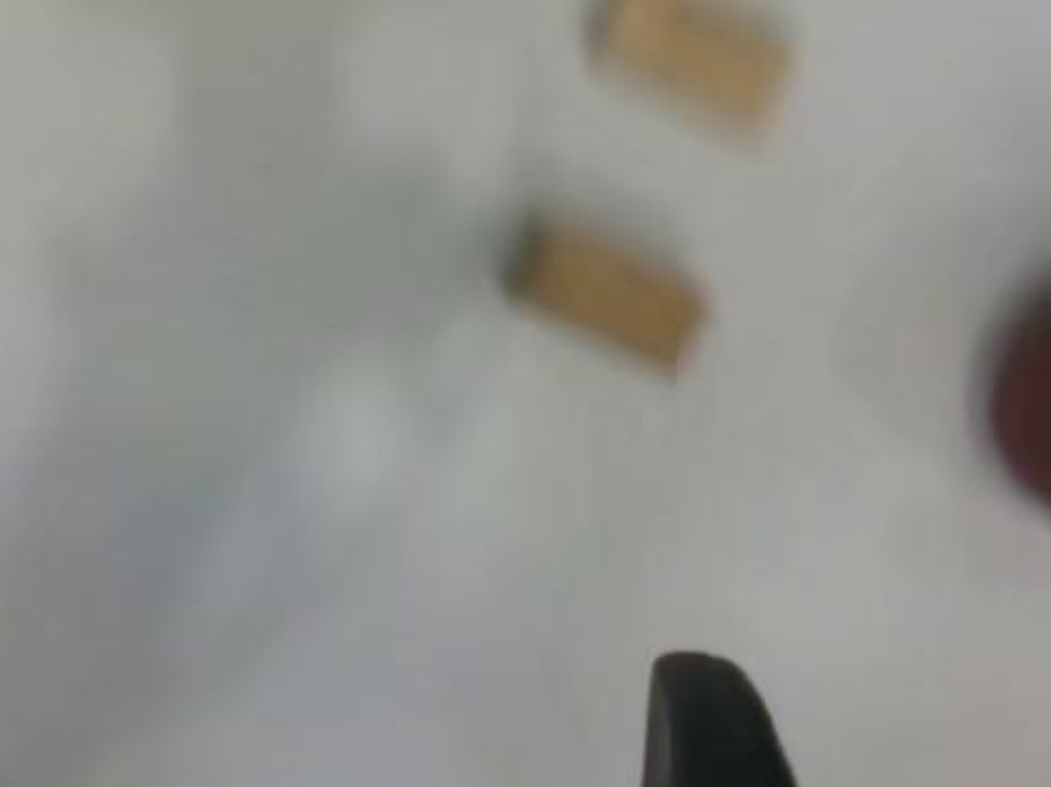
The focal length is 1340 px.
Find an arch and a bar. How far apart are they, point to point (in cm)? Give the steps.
Arch: pixel (605, 295), depth ~ 45.9 cm
Bar: pixel (693, 45), depth ~ 47.3 cm
Gap in the image plane ~ 9.4 cm
Depth gap = 47.3 - 45.9 = 1.4 cm
Straight-line distance = sqrt(gap in the image plane**2 + depth gap**2) = sqrt(9.4**2 + 1.4**2) = 9.5 cm
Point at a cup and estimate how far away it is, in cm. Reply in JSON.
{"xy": [1045, 396], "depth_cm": 48.9}
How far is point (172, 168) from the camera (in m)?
0.464
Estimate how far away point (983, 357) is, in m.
0.507
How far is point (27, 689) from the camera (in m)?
0.493
